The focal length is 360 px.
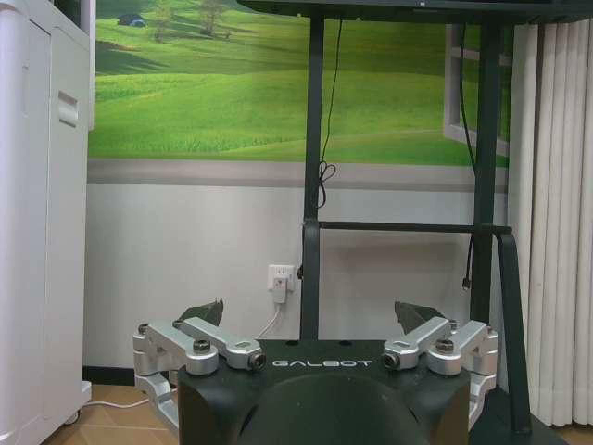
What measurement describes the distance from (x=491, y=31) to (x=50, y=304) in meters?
1.370

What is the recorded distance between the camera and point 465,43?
114.9 centimetres

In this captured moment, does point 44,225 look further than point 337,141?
No

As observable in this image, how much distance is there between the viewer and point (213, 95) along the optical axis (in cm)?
118.1

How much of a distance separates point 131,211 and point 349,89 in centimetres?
82.3

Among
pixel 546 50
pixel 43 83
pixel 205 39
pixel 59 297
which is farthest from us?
pixel 205 39

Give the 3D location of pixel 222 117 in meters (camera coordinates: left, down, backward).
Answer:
(0.226, -0.356, -1.182)

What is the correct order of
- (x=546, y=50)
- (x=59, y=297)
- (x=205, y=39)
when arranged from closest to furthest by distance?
(x=59, y=297) < (x=546, y=50) < (x=205, y=39)

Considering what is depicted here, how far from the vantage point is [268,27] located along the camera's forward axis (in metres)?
1.169

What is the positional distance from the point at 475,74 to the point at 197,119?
35.83 inches

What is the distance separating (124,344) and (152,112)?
2.568 feet

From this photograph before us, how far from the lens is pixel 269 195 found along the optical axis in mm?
1185

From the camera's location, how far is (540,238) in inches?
40.26

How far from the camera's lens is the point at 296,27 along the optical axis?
1.167 m

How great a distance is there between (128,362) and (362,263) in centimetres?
84.9

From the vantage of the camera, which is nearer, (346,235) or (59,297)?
(59,297)

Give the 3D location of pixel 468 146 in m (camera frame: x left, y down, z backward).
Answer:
(-0.552, -0.251, -1.126)

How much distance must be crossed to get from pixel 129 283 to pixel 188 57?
30.42 inches

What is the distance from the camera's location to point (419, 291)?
1.179 metres

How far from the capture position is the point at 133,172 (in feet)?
3.929

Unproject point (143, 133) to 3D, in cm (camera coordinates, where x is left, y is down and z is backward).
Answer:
(49.2, -30.8, -119.2)

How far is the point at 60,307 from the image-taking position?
0.867 m

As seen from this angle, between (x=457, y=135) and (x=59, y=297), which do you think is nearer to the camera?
(x=59, y=297)
